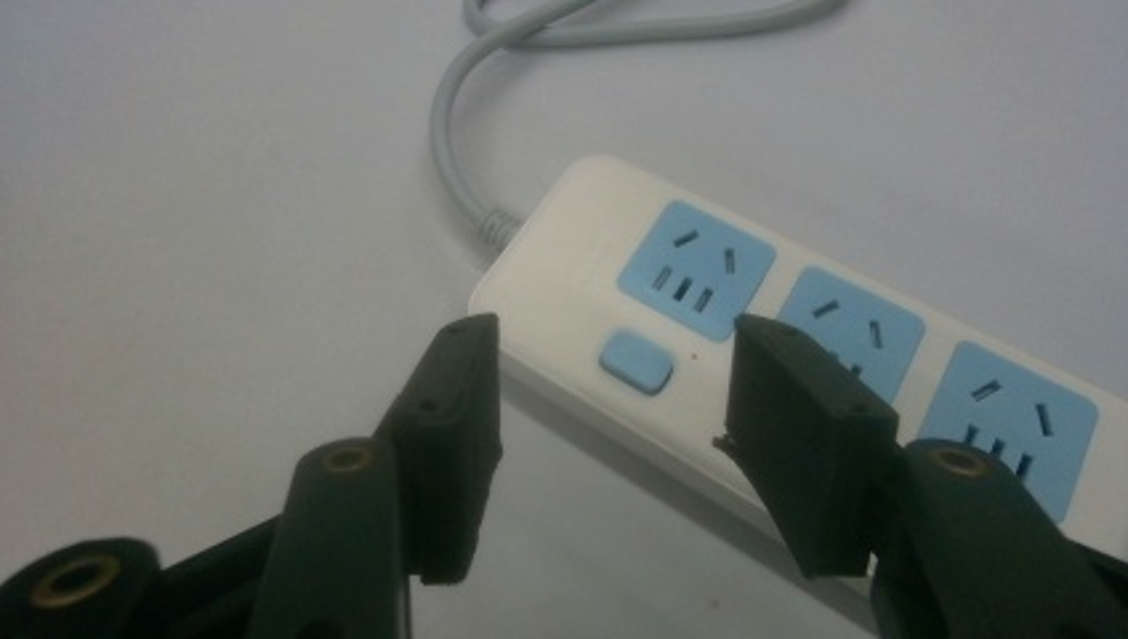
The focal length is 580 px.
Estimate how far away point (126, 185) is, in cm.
22.0
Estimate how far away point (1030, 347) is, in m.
0.176
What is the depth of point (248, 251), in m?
0.205
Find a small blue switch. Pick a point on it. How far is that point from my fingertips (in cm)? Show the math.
Where the fingertips would meet: pixel (608, 353), depth ≈ 11.2 cm
Small blue switch: pixel (634, 363), depth ≈ 14.9 cm
Ahead = object depth - fingertip depth = 14.9 - 11.2 = 3.7 cm
Right of the fingertips ≈ 1.0 cm
Down from the fingertips ≈ 0.5 cm
Total distance = sqrt(ahead^2 + right^2 + down^2) = sqrt(3.7^2 + 1.0^2 + 0.5^2) = 3.9 cm
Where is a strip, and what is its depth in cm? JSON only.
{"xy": [855, 318], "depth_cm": 15.1}
